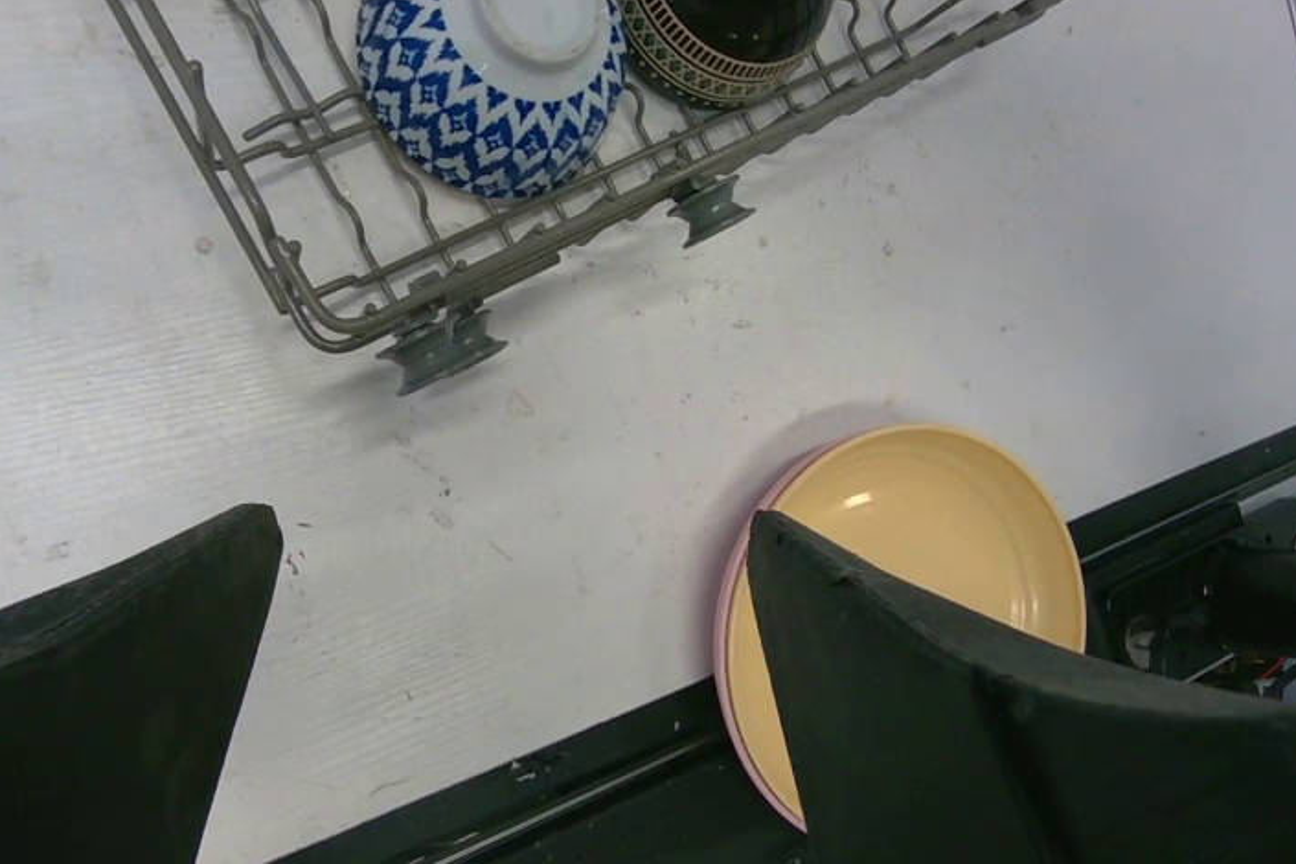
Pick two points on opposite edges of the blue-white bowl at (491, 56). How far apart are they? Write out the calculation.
Physical size ≈ 10.2 cm
Edges: (364, 90), (620, 90)
Size in pixels = 620 − 364 = 256 px
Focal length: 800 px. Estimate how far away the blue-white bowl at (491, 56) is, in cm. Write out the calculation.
Depth = focal length × physical size / size in pixels = 800 × 10.2 / 256 = 31.9 cm
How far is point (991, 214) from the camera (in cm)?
44.8
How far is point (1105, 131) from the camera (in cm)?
48.2
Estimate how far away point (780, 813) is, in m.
0.351
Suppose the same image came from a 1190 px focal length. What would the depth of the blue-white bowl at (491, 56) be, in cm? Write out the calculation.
Depth = focal length × physical size / size in pixels = 1190 × 10.2 / 256 = 47.4 cm
